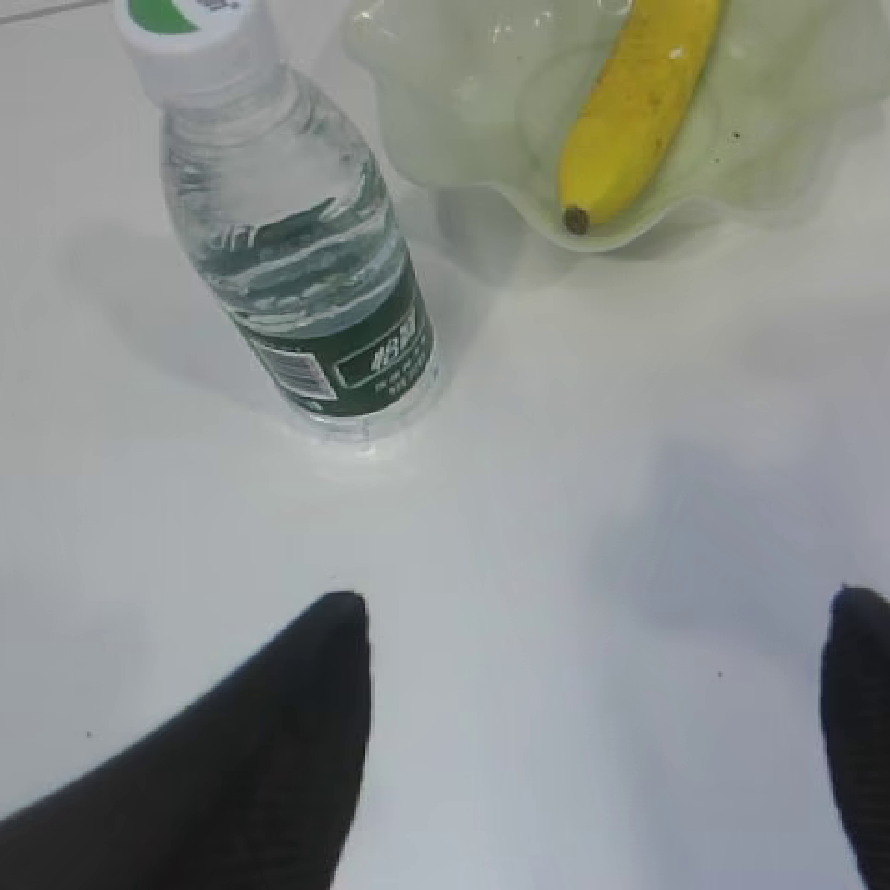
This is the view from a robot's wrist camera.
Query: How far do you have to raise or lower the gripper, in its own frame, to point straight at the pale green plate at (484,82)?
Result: Move the gripper 2.5 in up.
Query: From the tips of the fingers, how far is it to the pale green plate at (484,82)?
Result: About 13.9 in straight-line.
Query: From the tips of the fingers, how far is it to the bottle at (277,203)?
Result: About 6.4 in straight-line.
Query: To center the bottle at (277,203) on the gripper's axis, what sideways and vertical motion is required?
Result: You'd move 3.1 in left and 1.6 in up.
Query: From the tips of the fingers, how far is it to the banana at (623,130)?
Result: About 11.1 in straight-line.
